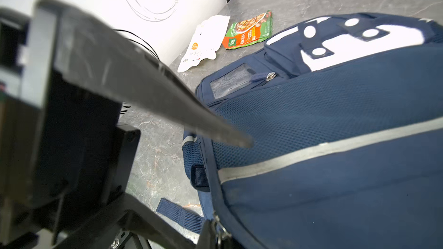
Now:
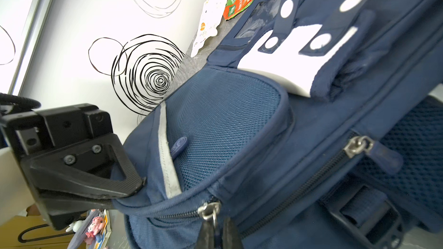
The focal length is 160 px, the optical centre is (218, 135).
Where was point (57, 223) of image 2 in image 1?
moved
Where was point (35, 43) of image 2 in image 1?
out of view
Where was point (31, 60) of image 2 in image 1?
out of view
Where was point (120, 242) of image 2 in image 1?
out of view
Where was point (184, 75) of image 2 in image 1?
hidden
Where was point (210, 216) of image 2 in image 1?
moved
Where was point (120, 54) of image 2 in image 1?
hidden
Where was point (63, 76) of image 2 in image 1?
out of view
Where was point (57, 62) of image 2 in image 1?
out of view
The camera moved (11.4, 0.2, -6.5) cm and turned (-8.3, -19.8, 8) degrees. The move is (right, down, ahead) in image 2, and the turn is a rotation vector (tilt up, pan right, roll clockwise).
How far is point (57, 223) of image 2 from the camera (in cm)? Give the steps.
Same point in image 1: it moved, so can't triangulate
Depth ≈ 14.2 cm
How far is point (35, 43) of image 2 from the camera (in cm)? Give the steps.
Same point in image 1: out of view, so can't triangulate
Depth ≈ 46.0 cm
